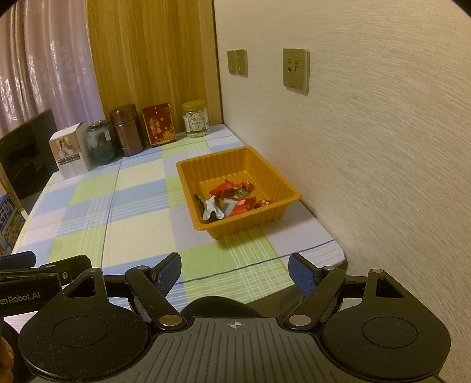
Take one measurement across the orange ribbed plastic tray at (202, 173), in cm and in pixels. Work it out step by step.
Actual size ≈ 21.1 cm
Opposite edges: (187, 203), (282, 176)
Size in pixels = √((282 - 187)² + (203 - 176)²) = 99 px
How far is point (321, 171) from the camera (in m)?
0.40
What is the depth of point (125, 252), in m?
0.42
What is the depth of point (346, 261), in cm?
37.5
